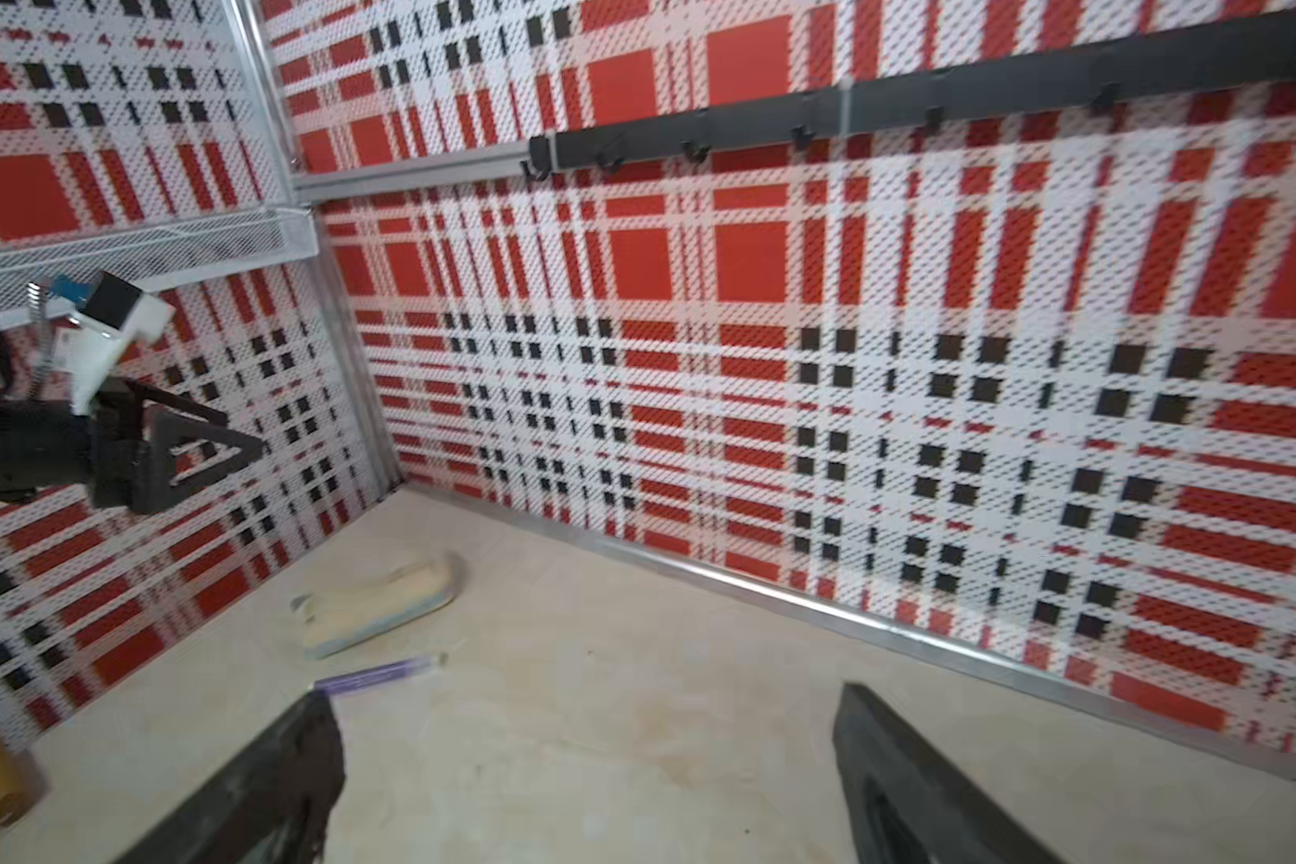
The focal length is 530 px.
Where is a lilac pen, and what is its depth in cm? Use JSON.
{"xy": [373, 675], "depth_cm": 56.8}
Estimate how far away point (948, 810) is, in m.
0.067
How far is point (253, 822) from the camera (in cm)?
7.3
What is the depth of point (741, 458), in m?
0.601
